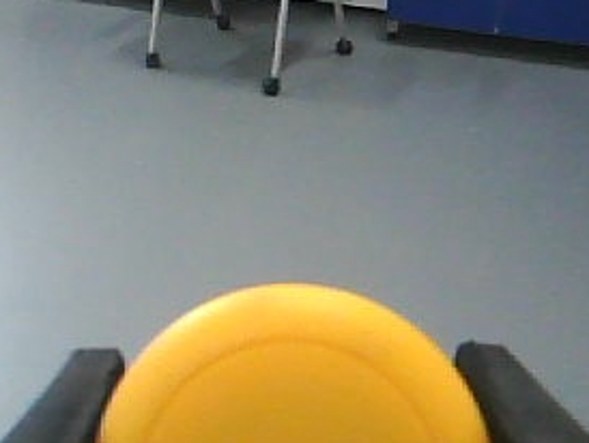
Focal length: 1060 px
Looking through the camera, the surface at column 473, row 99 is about 3251 mm away.
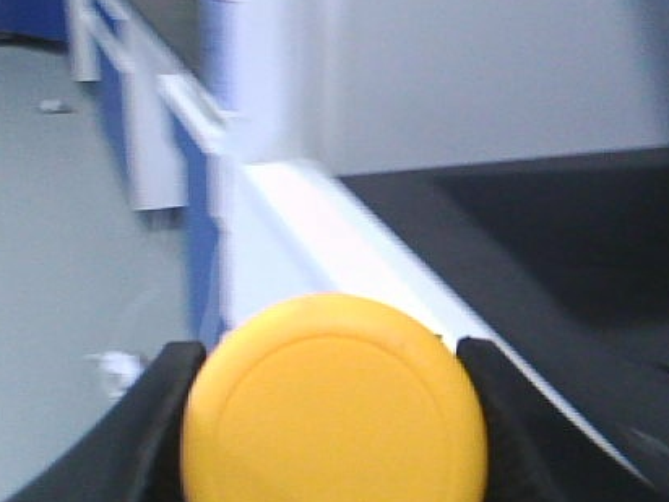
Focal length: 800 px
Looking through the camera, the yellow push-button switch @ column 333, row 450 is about 100 mm away.
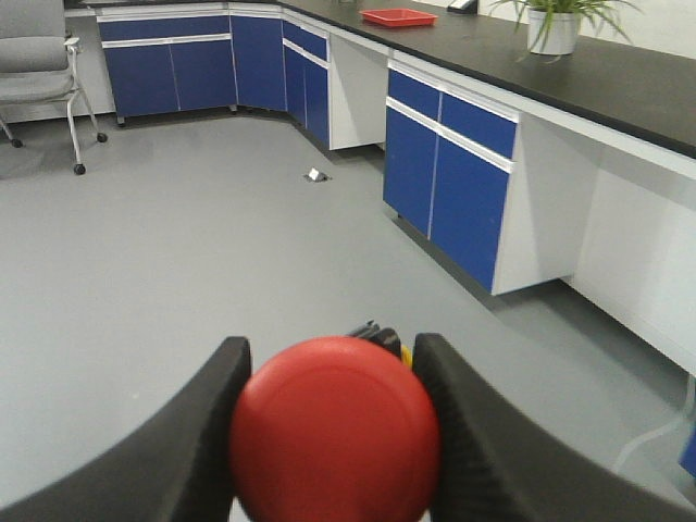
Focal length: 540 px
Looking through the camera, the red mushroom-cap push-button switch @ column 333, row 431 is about 98 mm away.
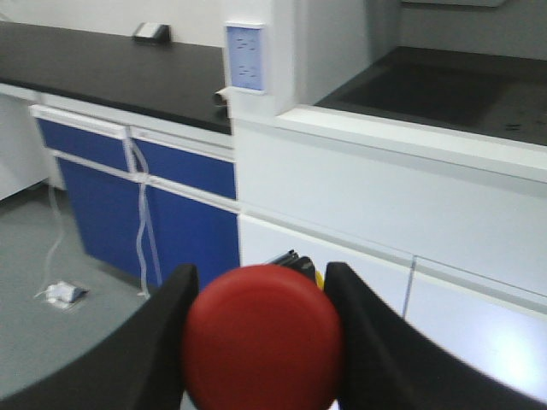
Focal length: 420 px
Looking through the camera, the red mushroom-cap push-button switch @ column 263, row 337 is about 89 mm away.
